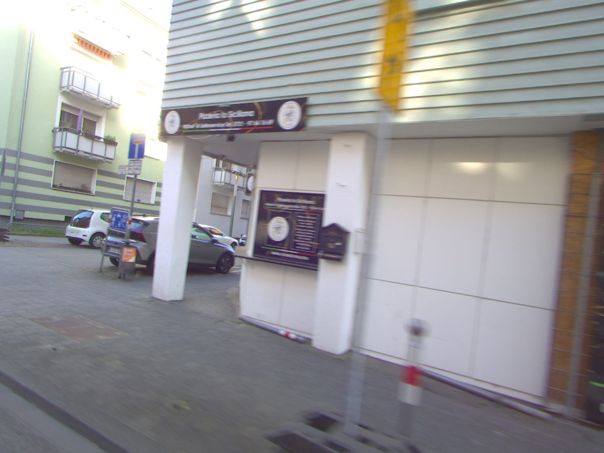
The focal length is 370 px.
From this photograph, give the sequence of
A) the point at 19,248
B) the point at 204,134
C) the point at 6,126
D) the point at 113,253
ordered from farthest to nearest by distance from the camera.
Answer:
the point at 6,126
the point at 19,248
the point at 113,253
the point at 204,134

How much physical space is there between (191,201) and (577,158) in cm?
585

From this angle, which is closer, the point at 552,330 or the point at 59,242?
the point at 552,330

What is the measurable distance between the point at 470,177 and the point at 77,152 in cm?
1849

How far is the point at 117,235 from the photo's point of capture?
29.8 feet

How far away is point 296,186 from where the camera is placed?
5.97 m

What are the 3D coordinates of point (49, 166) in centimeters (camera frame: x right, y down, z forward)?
(-1205, -274, 1780)

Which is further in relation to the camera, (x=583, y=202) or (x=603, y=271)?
(x=583, y=202)

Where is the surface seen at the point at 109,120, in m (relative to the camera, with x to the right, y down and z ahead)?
(-10.38, -5.51, 20.21)

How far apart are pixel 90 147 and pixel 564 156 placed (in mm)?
19604

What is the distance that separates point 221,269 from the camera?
38.2 feet

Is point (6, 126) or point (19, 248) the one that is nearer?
point (19, 248)

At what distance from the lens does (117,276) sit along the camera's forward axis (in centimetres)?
885

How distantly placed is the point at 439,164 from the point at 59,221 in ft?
63.2

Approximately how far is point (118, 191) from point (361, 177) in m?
19.5

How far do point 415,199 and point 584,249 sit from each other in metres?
1.93

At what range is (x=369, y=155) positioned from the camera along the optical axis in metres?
5.21

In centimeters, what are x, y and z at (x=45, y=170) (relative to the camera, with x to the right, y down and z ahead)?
(-1215, -256, 1766)

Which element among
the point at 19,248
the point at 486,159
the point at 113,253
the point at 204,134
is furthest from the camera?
the point at 19,248

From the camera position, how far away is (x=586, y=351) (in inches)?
155

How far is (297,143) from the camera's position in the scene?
6.04 m

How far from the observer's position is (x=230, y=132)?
233 inches

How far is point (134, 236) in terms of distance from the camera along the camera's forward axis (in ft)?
30.3
